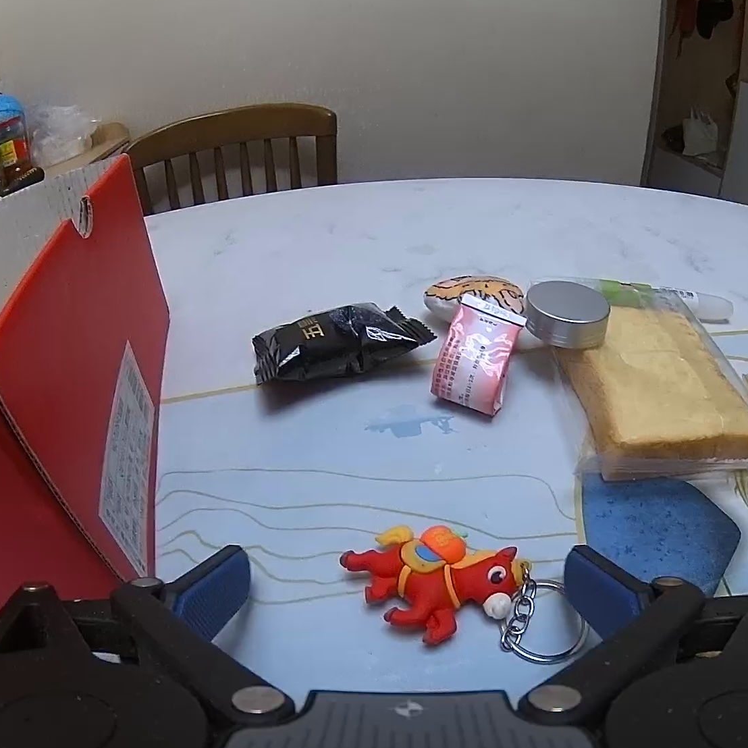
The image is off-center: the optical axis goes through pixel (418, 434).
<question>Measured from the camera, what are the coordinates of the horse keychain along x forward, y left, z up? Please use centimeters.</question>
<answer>[14.9, -0.8, -4.3]</answer>
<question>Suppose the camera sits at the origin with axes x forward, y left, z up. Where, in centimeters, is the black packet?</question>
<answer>[22.1, 2.7, 3.9]</answer>
